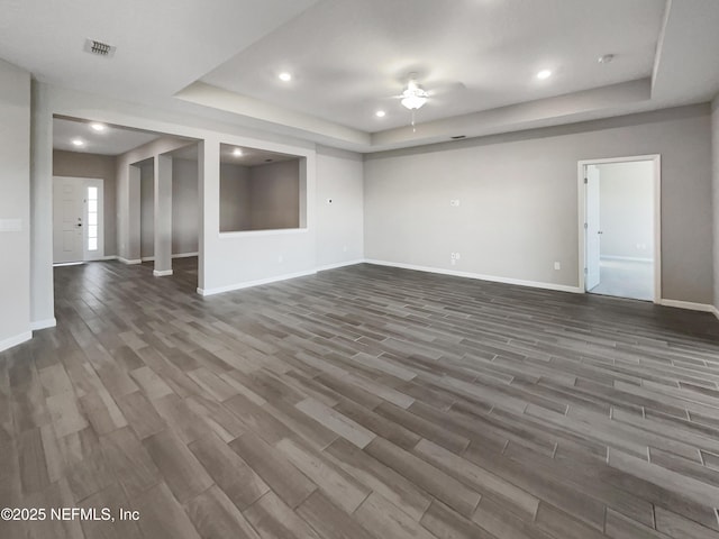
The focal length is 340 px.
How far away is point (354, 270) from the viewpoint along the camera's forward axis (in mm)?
7605

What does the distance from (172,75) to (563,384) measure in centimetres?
467

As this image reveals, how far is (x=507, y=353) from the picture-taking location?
3133 millimetres

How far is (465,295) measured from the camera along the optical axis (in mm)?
5312

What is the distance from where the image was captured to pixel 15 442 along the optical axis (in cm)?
188

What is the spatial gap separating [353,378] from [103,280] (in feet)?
20.4

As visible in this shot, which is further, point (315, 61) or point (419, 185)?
point (419, 185)

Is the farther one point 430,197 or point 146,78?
point 430,197

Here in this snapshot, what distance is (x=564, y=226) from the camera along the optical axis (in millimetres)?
5613

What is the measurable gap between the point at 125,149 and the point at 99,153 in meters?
1.12

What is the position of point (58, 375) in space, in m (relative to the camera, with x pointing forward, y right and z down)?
(2.70, -2.39, 0.84)

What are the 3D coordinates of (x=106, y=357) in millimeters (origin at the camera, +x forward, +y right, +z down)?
(3029, -2259, 786)

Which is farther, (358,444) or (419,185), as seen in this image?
(419,185)

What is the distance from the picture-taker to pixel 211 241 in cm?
545

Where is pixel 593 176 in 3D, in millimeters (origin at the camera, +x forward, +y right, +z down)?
(5652, 3897, -1542)

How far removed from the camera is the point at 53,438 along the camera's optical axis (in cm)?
192

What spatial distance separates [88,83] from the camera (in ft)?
12.3

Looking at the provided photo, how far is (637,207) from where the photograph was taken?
874cm

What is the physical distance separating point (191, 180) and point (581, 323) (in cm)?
1012

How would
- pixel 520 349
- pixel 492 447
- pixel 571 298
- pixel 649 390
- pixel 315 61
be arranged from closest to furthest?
pixel 492 447 < pixel 649 390 < pixel 520 349 < pixel 315 61 < pixel 571 298

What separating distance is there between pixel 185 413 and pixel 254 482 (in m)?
0.84

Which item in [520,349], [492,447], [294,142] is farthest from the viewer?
[294,142]

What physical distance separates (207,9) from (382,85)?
2580 millimetres
